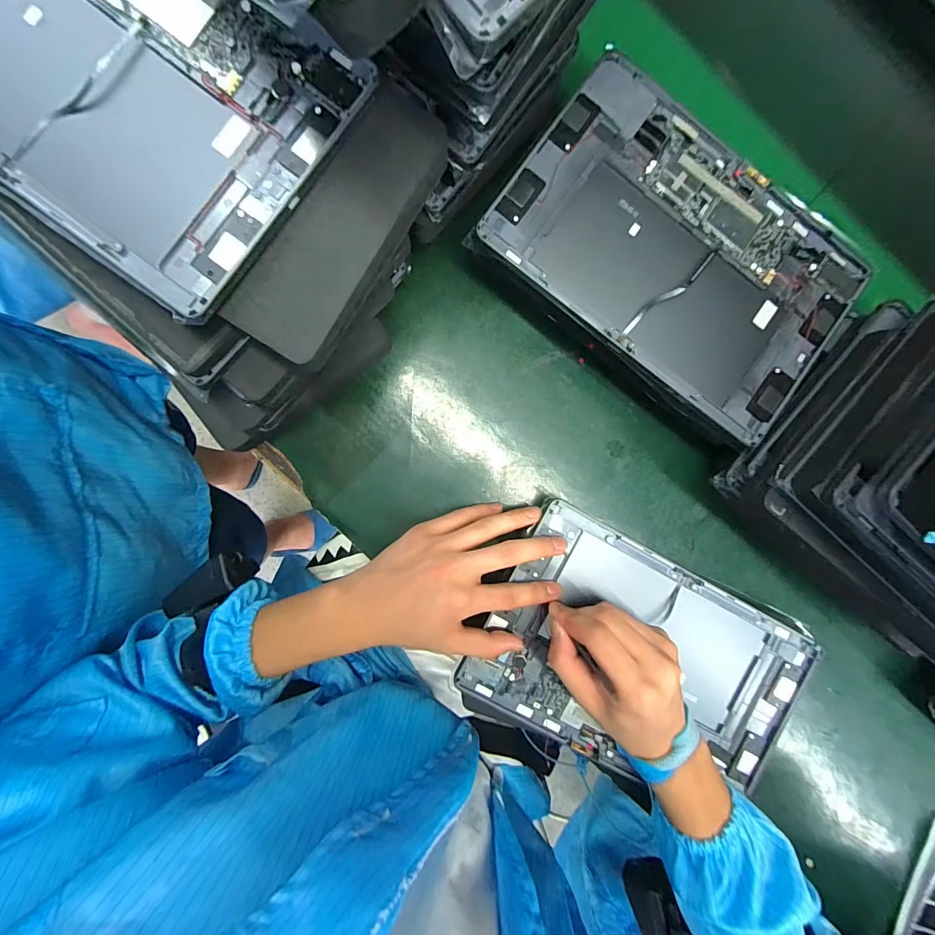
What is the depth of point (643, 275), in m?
0.276
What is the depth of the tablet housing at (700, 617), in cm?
31.7
